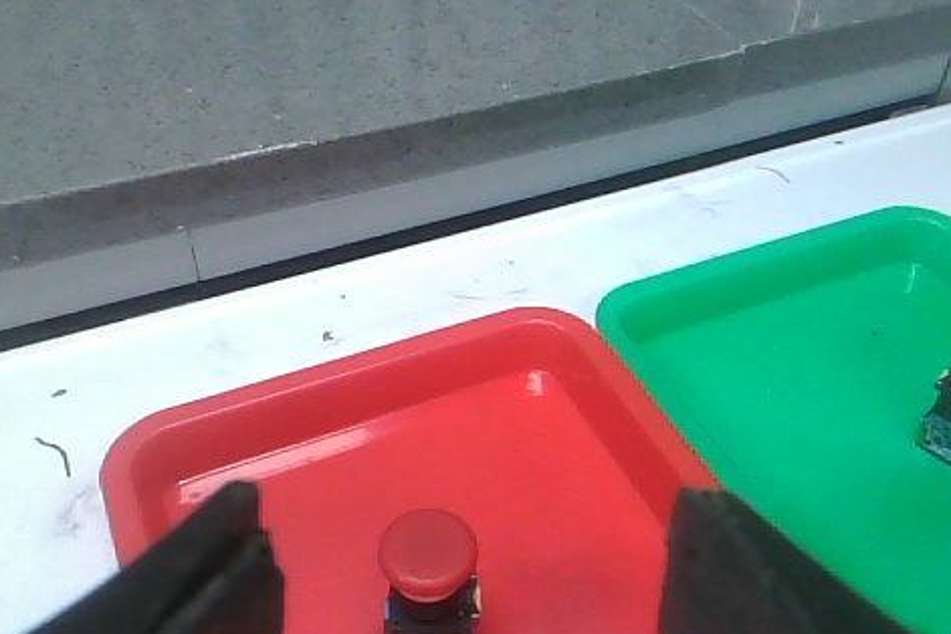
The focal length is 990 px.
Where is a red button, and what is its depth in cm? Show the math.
Position in the image: (427, 548)
Endpoints: (394, 588), (461, 520)
Apparent size = sqrt((461 - 394)^2 + (588 - 520)^2) = 95 px
Actual size: about 3.6 cm
Distance = focal length * actual size / apparent size = 990 * 3.6 / 95 = 37.5 cm
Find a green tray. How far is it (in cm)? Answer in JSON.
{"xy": [794, 352], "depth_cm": 57.3}
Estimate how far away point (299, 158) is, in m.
0.561
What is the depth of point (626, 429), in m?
0.499
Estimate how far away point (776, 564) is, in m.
0.093
